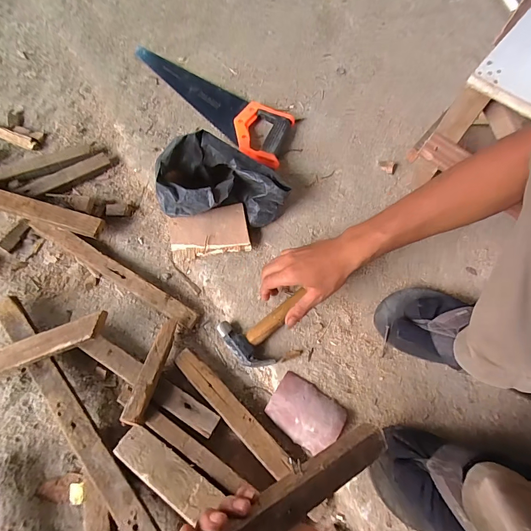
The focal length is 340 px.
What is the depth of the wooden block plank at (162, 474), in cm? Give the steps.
Endpoints: (127, 431), (210, 507)
Real size ≈ 14.1 cm
Apparent size = sqrt((210 - 127)^2 + (507 - 431)^2) = 113 px
Depth = focal length * real size / apparent size = 340 * 14.1 / 113 = 42.4 cm
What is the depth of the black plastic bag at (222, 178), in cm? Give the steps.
Endpoints: (154, 171), (291, 189)
Real size ≈ 22.4 cm
Apparent size = sqrt((291 - 154)^2 + (189 - 171)^2) = 138 px
Depth = focal length * real size / apparent size = 340 * 22.4 / 138 = 55.2 cm
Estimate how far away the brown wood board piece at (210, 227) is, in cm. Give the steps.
Endpoints: (169, 242), (247, 227)
Real size ≈ 13.3 cm
Apparent size = sqrt((247 - 169)^2 + (242 - 227)^2) = 79 px
Depth = focal length * real size / apparent size = 340 * 13.3 / 79 = 57.2 cm
